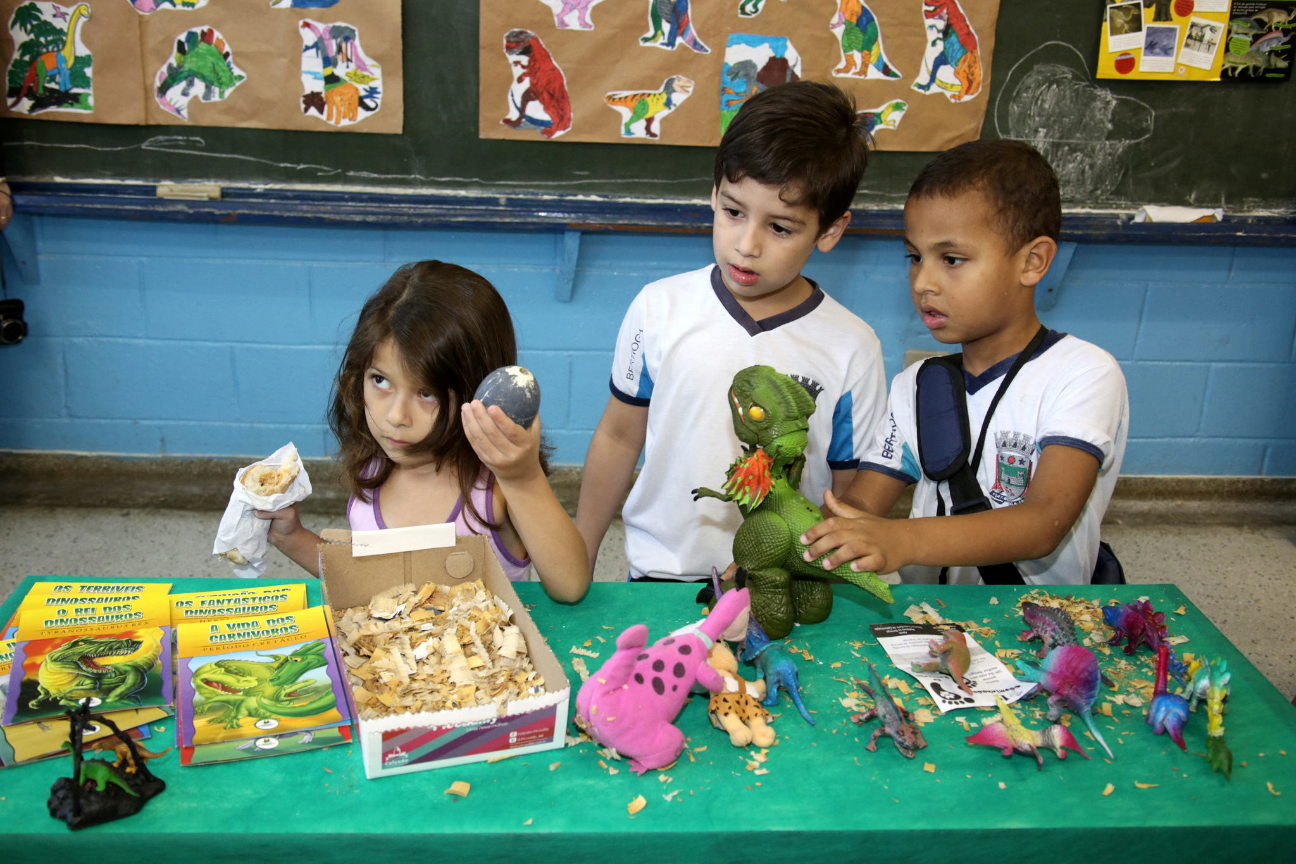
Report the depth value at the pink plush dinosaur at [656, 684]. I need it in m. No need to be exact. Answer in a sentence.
The pink plush dinosaur at [656, 684] is at a depth of 1.45m.

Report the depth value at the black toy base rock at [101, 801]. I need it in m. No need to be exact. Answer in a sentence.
The black toy base rock at [101, 801] is at a depth of 1.29m.

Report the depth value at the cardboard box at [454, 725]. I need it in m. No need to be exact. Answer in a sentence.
The cardboard box at [454, 725] is at a depth of 1.38m.

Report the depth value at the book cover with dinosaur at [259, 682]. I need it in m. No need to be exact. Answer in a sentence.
The book cover with dinosaur at [259, 682] is at a depth of 1.48m.

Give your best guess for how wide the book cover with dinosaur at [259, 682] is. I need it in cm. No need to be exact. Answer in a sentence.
The width across the book cover with dinosaur at [259, 682] works out to 21cm.

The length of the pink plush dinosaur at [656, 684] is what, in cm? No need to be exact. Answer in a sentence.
Tip to tip, the pink plush dinosaur at [656, 684] measures about 27cm.

